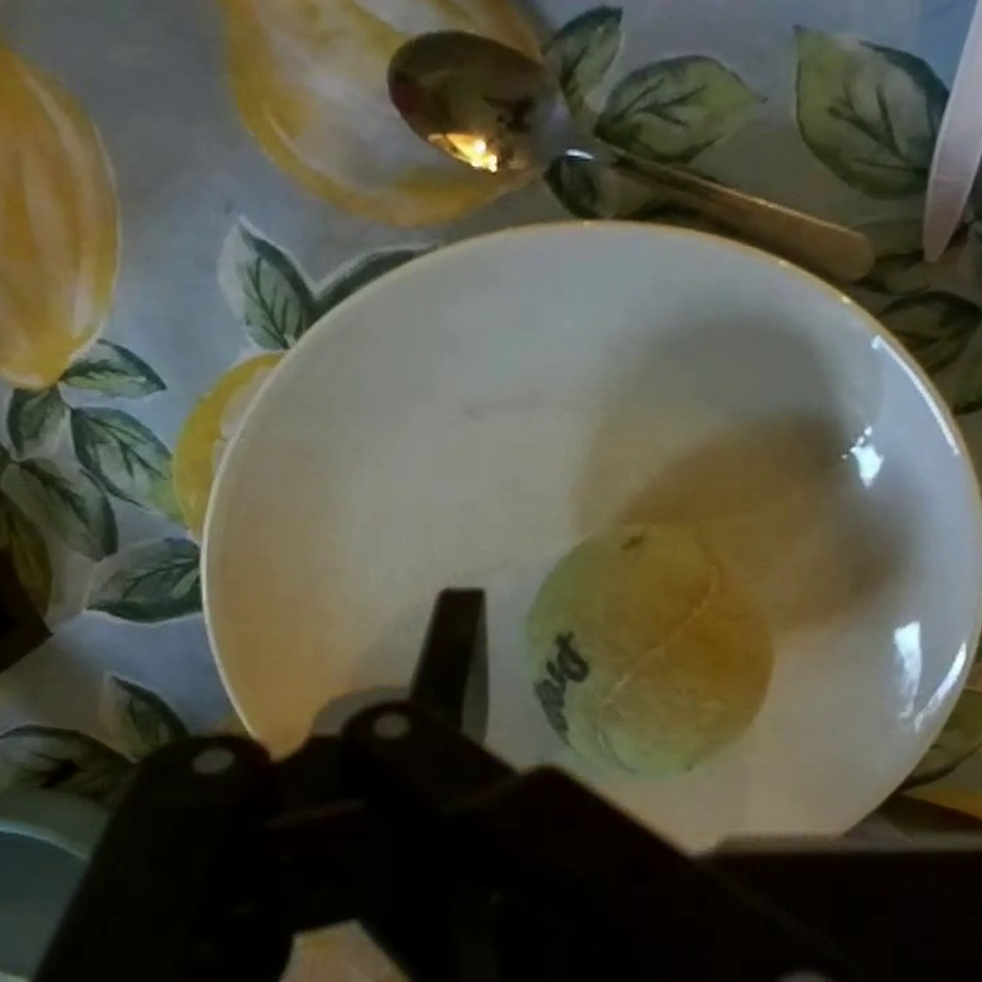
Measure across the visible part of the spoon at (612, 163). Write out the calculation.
True span ≈ 12.9 cm
Edge pixels: (392, 60), (858, 278)
Span in the image = √((858 − 392)² + (278 − 60)²) = 514 px
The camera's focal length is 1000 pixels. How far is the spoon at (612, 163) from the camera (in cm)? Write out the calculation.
Depth = focal length × true span / span in the image = 1000 × 12.9 / 514 = 25.1 cm
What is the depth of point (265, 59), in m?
0.246
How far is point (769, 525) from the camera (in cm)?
29.1
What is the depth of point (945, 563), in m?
0.274
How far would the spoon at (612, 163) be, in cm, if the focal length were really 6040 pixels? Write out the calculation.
Depth = focal length × true span / span in the image = 6040 × 12.9 / 514 = 151.6 cm
